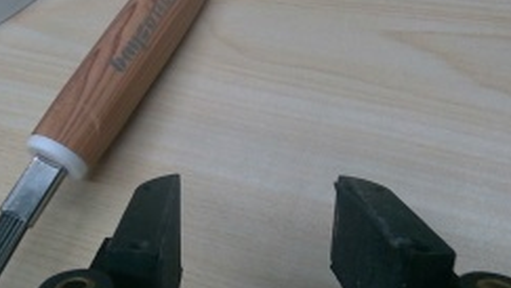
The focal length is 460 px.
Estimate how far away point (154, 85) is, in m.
0.17
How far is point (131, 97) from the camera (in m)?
0.15
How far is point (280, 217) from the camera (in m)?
0.14
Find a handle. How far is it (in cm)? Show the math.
Location: (95, 101)
Edge pixels: (110, 27), (163, 65)
Size in the image = √((163 − 110)² + (65 − 27)²) = 65 px
True size ≈ 2.2 cm
Distance from the camera = focal length × true size ÷ size in the image = 460 × 2.2 ÷ 65 = 15.6 cm
